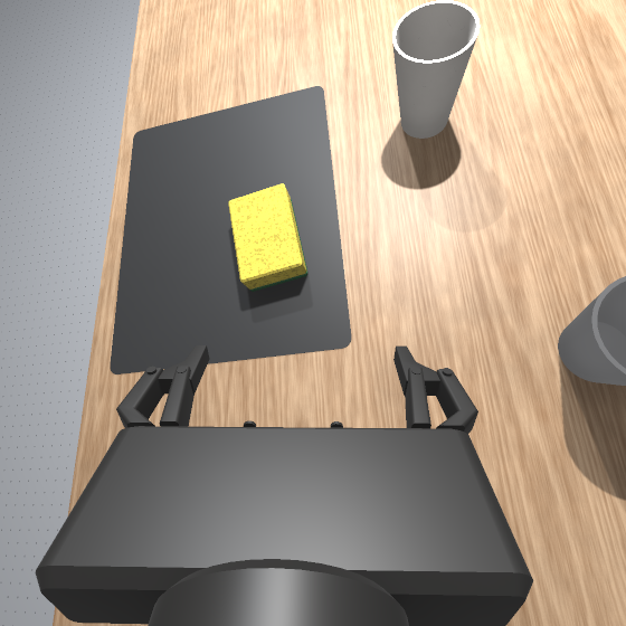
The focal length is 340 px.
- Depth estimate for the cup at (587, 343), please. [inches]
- 9 in
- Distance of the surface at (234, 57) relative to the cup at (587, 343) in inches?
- 21 in
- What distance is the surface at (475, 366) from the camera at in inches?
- 12 in
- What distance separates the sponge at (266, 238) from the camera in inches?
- 14 in
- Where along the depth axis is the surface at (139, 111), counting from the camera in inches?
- 19 in
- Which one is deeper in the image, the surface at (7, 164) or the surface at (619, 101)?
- the surface at (7, 164)
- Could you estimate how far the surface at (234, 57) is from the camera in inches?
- 19 in
